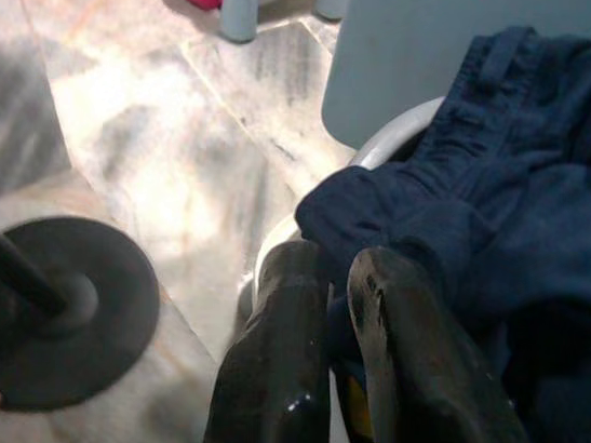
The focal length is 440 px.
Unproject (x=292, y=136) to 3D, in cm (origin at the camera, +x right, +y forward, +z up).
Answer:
(-0.7, 90.1, 17.3)

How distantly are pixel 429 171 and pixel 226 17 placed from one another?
879mm

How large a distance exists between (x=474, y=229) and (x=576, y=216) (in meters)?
0.04

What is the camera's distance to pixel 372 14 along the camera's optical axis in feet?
0.93

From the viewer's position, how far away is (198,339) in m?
0.70

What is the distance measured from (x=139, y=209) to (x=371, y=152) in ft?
2.12

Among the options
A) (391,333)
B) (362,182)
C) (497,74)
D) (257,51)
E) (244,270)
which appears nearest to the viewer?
(391,333)

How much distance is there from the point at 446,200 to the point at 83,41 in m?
0.93

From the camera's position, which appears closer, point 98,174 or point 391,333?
point 391,333

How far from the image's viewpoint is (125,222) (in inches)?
30.00

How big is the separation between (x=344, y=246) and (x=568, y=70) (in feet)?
0.50

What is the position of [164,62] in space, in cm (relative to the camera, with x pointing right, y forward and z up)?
(-26.6, 90.4, 32.3)

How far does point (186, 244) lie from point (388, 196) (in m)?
0.64

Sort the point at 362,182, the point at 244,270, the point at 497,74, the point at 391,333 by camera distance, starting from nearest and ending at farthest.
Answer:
the point at 391,333 → the point at 362,182 → the point at 497,74 → the point at 244,270

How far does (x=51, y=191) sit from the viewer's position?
76.1cm

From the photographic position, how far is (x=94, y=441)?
61.4 cm

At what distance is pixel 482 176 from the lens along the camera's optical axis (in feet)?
0.61

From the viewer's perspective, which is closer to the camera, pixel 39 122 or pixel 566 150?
pixel 566 150

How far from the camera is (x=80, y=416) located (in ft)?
2.04

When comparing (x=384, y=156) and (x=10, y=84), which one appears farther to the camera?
(x=10, y=84)

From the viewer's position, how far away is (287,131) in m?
0.90

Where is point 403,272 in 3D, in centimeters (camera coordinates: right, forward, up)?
(1.9, 7.6, -0.9)

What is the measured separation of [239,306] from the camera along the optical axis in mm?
744
